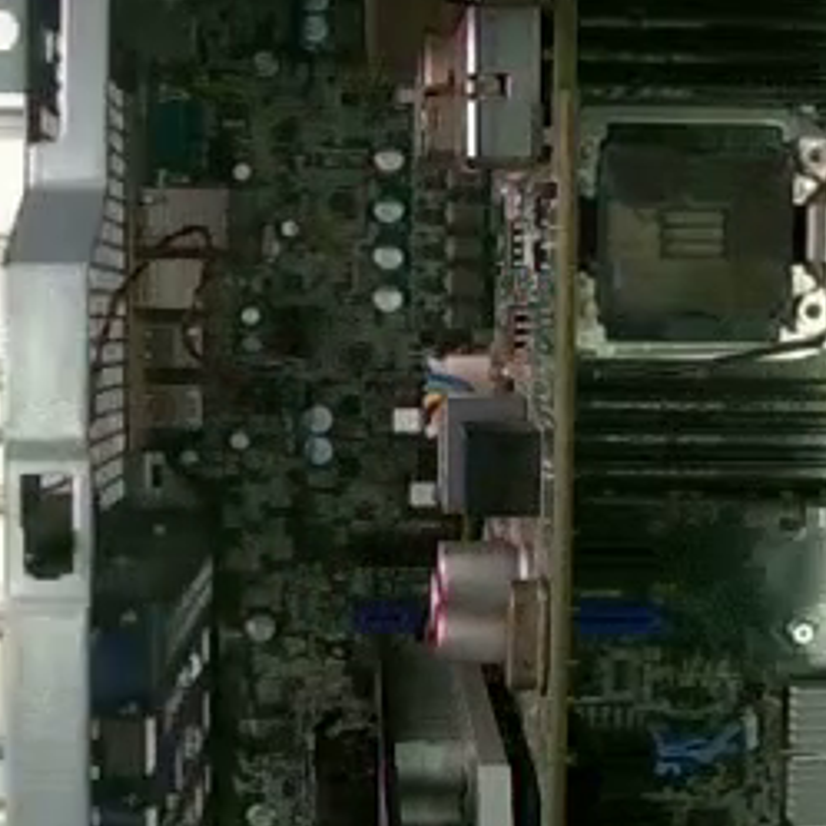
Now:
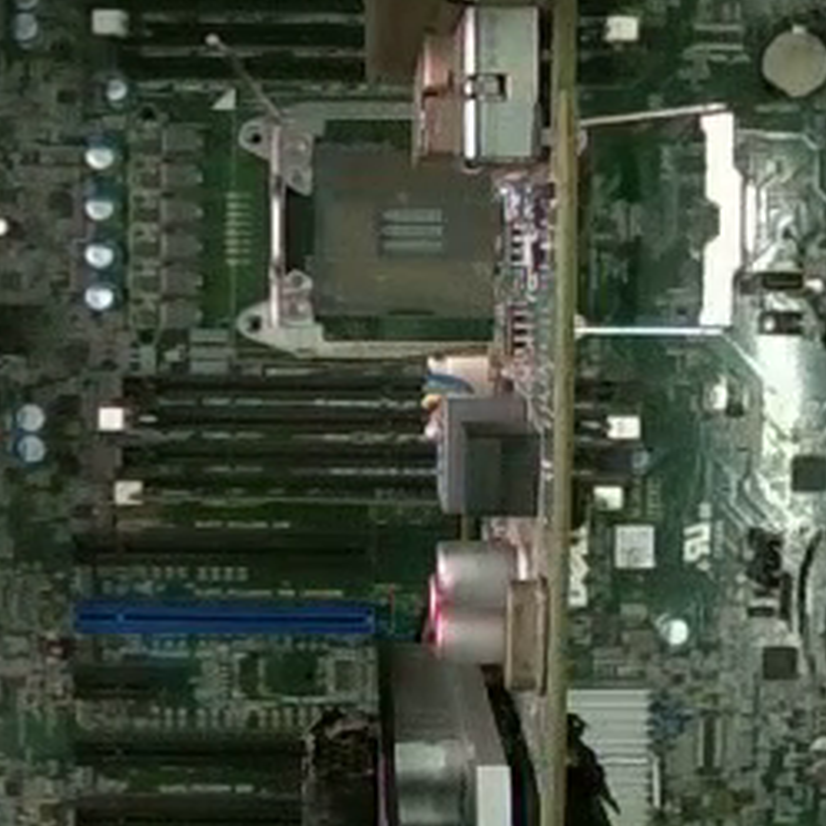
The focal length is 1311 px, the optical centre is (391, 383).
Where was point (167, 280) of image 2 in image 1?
[452, 282]
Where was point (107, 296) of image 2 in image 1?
[397, 298]
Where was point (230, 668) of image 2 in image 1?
hidden
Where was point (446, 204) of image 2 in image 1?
[728, 207]
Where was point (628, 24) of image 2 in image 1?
out of view
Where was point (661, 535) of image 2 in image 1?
out of view
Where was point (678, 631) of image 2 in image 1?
out of view
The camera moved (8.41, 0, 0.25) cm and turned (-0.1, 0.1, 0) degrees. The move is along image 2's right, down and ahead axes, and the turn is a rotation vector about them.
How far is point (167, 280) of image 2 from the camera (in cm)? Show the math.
Match in image 1: (452, 282)
Lens distortion: small
Corrected for the turn = (452, 282) rotated by (0.1, -0.1, 0) degrees = (450, 280)
Disparity in x = 450 - 167 = 283 px
Pixels from centre = 450 - 391 = 59 px
Depth = (focal length · move right - pixels from centre · move ahead) / disparity = (1311 · 8.41 - 59 · 0.25) / 283 = (11025.51 - 14.75) / 283 = 11010.76 / 283 = 38.9 cm
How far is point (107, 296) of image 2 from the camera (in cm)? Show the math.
Match in image 1: (397, 298)
Lens distortion: small
Corrected for the turn = (397, 298) rotated by (0.1, -0.1, 0) degrees = (395, 296)
Disparity in x = 395 - 107 = 288 px
Pixels from centre = 395 - 391 = 4 px
Depth = (focal length · move right - pixels from centre · move ahead) / disparity = (1311 · 8.41 - 4 · 0.25) / 288 = (11025.51 - 1) / 288 = 11024.51 / 288 = 38.3 cm
